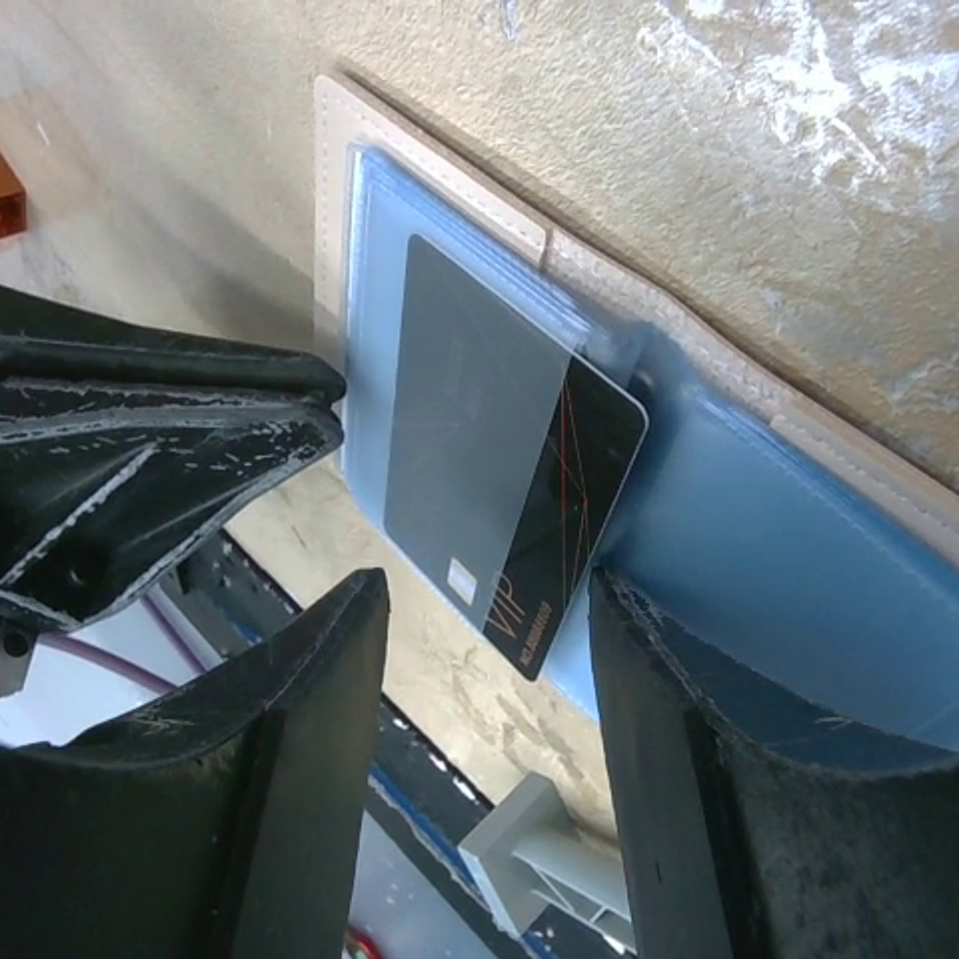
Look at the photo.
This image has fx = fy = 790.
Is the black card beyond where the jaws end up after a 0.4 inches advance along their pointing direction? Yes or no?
Yes

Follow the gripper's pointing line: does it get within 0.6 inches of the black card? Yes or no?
No

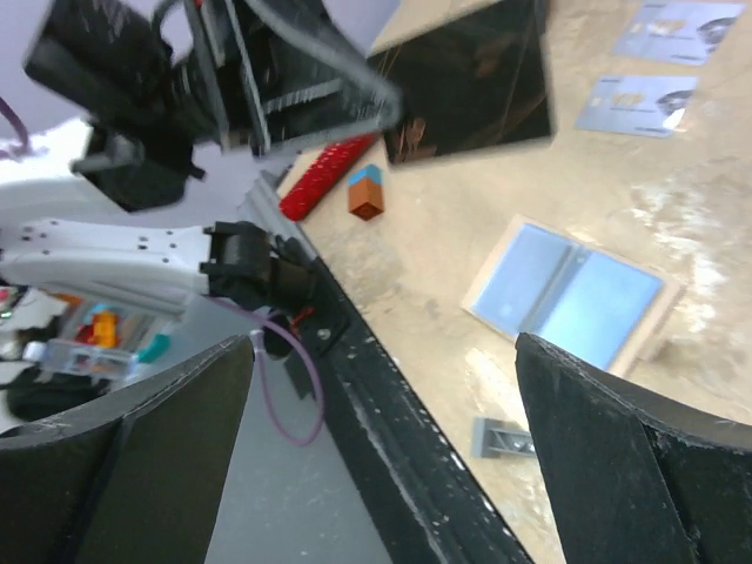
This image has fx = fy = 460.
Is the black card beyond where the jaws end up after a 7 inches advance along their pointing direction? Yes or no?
No

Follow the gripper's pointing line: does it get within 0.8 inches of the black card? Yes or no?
No

